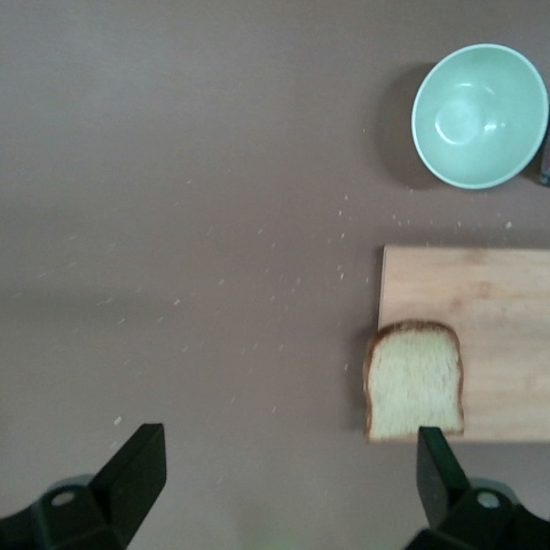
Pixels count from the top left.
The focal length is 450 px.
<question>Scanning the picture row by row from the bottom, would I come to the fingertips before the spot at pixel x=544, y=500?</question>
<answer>No.</answer>
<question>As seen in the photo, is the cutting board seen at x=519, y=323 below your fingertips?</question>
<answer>No.</answer>
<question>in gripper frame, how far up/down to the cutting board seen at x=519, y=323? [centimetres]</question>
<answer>Go 3.0 cm down.</answer>
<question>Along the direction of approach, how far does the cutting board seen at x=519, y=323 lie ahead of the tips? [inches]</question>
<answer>12.6 in or so.</answer>
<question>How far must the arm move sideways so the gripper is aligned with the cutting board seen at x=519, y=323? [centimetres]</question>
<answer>22.9 cm to the right.</answer>
